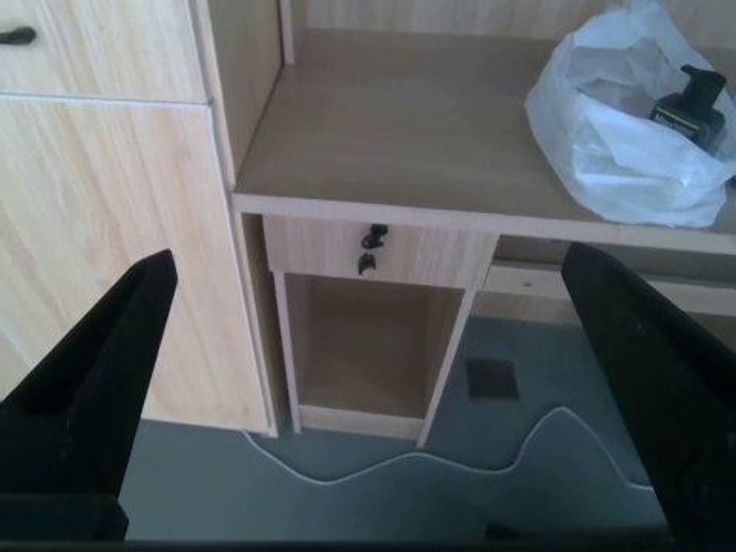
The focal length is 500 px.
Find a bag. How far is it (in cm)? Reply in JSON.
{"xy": [611, 123], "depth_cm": 49.8}
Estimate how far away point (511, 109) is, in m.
0.700
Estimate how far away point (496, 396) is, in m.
1.158
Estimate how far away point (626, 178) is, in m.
0.513
